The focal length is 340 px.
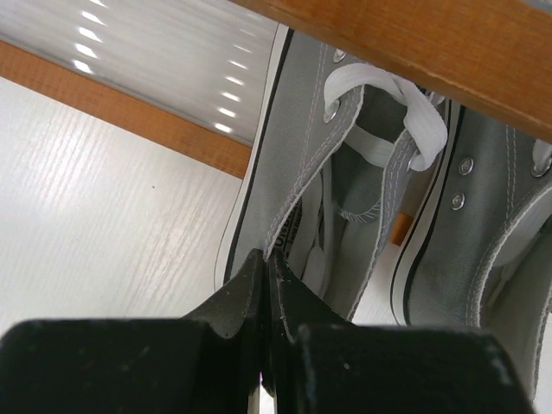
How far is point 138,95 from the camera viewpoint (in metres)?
0.217

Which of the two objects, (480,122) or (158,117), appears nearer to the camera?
(480,122)

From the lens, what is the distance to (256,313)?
3.17 inches

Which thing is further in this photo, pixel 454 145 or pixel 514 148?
pixel 454 145

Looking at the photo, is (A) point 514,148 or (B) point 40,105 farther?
(B) point 40,105

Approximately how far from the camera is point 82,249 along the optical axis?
0.230 meters

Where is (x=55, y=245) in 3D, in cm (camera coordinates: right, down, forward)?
(-15.1, 2.6, 22.9)

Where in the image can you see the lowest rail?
[414,44]

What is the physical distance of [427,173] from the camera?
0.214 meters

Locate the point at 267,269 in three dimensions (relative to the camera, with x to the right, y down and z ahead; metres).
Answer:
(-0.003, 0.022, 0.118)

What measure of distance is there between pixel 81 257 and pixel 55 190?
0.049 meters

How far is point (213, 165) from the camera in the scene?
207 mm

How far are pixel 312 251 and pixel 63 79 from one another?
0.177m

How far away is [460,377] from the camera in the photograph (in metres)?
0.031

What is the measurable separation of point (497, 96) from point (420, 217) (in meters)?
0.135

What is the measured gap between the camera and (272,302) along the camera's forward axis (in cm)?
9.0

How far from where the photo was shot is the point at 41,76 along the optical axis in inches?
7.85

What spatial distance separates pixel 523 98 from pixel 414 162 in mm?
58
